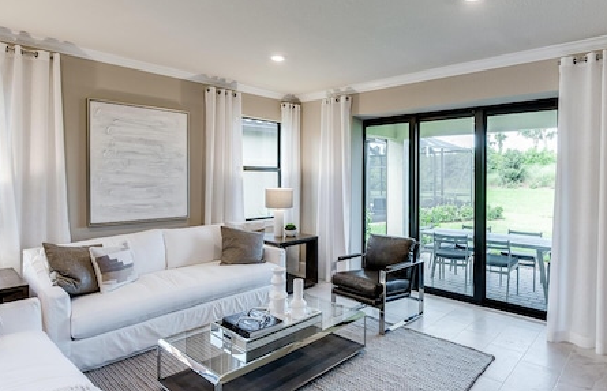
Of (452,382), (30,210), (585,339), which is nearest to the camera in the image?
(452,382)

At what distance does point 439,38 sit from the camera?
10.8 ft

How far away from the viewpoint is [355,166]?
515cm

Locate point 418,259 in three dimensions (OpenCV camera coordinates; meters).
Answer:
(1.24, 0.70, 4.08)

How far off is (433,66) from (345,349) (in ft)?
9.60

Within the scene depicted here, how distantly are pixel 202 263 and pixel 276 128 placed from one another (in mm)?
2294

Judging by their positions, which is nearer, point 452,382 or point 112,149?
point 452,382

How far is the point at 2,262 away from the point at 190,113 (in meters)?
2.28

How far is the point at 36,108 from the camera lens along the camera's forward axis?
3681 mm

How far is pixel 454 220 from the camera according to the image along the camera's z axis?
439 centimetres

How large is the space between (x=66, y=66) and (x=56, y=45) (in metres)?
0.18

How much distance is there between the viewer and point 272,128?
18.6 ft

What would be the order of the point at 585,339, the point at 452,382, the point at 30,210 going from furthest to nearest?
the point at 30,210
the point at 585,339
the point at 452,382

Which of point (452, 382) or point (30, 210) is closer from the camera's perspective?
point (452, 382)

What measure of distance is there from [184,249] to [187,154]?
113 cm

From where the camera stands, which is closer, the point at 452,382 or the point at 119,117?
the point at 452,382

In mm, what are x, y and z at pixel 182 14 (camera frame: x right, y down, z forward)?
(-861, -1302, 3042)

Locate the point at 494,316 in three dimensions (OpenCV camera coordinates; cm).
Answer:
(197, 126, 379)

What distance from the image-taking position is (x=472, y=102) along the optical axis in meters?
3.99

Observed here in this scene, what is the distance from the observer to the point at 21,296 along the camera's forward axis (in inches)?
118

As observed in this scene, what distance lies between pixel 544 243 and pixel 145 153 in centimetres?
423

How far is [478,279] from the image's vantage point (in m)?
4.13

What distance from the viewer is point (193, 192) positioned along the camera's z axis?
477cm
